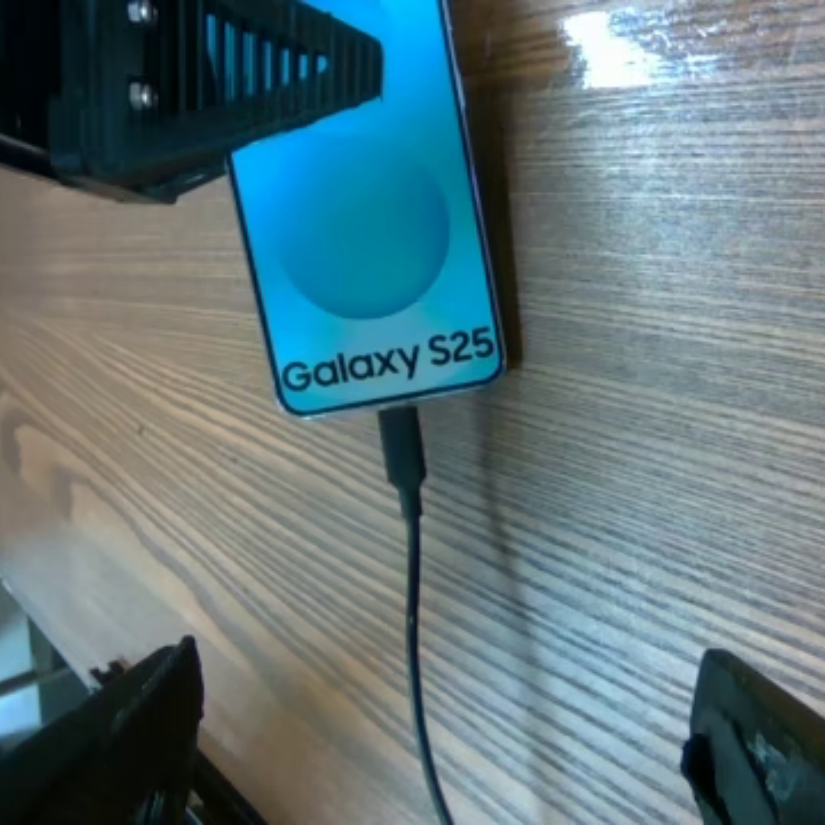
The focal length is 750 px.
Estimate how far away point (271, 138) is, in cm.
20.9
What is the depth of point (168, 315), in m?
0.382
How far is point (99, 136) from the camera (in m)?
0.187
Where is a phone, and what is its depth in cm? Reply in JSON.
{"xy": [354, 186], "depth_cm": 21.1}
